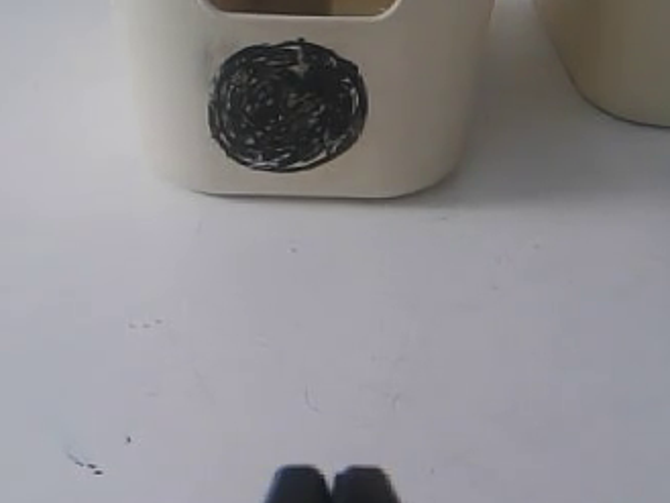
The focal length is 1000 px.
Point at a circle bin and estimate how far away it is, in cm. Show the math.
Pixel: (300, 27)
Opposite edges: (112, 11), (489, 17)
Apparent size = sqrt((489 - 112)^2 + (17 - 11)^2) = 377 px
Physical size: about 15.2 cm
Distance from the camera = focal length * physical size / apparent size = 1000 * 15.2 / 377 = 40.3 cm
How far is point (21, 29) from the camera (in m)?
0.61
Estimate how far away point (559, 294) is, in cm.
40.8
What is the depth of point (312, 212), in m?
0.45
